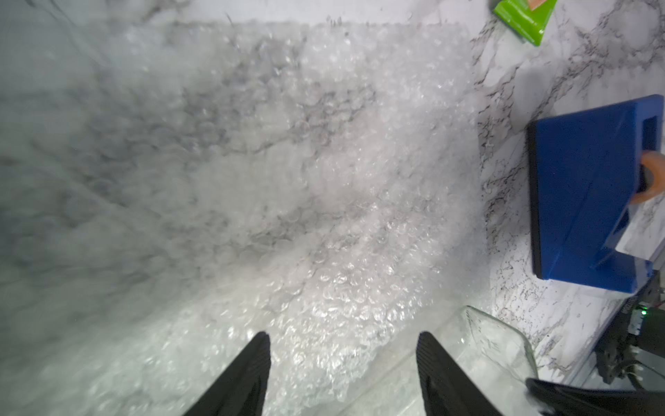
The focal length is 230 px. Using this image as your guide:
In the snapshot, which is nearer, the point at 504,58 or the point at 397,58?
the point at 397,58

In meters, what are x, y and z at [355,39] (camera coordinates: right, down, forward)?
(0.009, -0.095, 0.137)

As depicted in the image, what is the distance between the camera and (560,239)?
0.693ft

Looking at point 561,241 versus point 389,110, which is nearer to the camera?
point 389,110

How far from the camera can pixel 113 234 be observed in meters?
0.10

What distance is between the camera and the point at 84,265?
3.86 inches

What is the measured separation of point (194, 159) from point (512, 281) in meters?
0.28

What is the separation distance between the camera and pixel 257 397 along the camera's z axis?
0.08 metres

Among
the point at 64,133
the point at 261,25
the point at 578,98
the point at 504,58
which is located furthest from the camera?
the point at 578,98

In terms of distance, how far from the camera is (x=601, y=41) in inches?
9.94

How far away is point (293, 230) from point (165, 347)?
0.267ft

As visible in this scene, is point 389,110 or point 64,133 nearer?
point 64,133

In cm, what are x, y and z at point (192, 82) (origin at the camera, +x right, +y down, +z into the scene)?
(-6.8, -5.6, 10.7)

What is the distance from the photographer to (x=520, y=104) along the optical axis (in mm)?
206

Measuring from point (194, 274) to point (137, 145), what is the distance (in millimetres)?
60

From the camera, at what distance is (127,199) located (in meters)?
0.10

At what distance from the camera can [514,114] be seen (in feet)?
0.67

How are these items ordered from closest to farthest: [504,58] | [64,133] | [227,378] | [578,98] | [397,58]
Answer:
[227,378] < [64,133] < [397,58] < [504,58] < [578,98]

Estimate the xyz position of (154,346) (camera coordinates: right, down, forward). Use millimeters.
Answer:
(-89, 60, 112)

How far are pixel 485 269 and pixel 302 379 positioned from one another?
0.578ft

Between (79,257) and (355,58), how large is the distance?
0.16m

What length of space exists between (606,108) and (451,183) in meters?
0.12

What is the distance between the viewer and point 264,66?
11.8 centimetres
